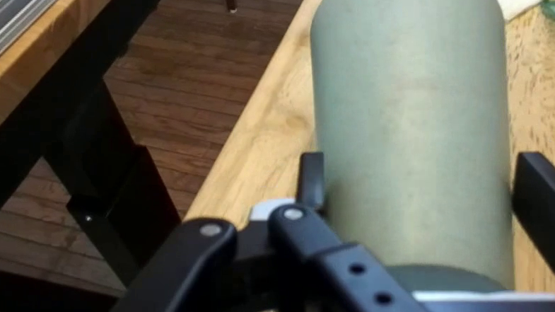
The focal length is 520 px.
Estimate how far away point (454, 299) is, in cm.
9.6
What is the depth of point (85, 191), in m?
0.563
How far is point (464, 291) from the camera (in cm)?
13.2
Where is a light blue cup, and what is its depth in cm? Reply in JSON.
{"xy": [413, 107], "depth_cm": 14.8}
